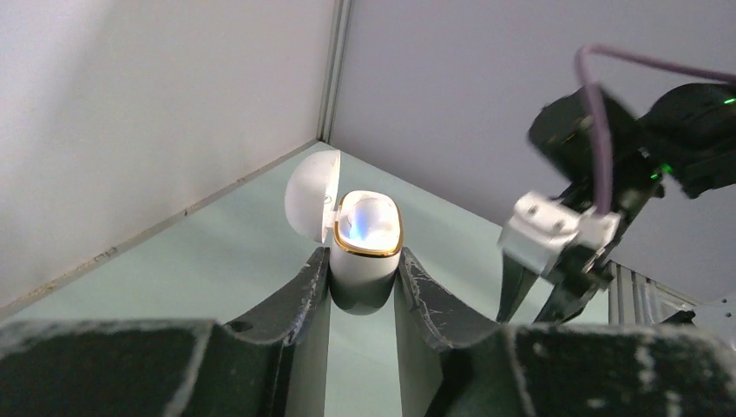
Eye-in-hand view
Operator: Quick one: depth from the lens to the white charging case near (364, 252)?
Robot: 4.4 inches.
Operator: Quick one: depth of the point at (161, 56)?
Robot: 19.7 inches.
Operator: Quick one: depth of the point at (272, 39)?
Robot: 26.4 inches.
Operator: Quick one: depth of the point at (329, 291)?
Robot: 4.9 inches.
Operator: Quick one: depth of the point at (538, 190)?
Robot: 31.3 inches.
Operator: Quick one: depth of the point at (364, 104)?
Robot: 35.3 inches.
